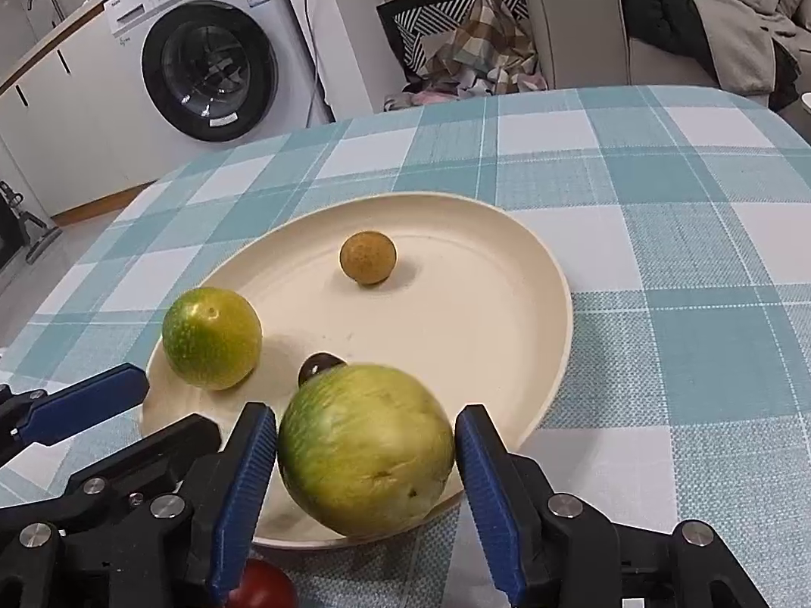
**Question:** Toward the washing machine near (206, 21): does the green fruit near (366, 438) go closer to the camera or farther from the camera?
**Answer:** farther

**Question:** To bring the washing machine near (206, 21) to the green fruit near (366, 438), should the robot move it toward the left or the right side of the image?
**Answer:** right

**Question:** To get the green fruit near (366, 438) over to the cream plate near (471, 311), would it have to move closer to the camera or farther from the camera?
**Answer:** farther

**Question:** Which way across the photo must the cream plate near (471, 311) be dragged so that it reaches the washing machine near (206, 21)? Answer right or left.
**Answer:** left

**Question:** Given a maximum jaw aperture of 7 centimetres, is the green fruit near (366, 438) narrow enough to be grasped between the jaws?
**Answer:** yes

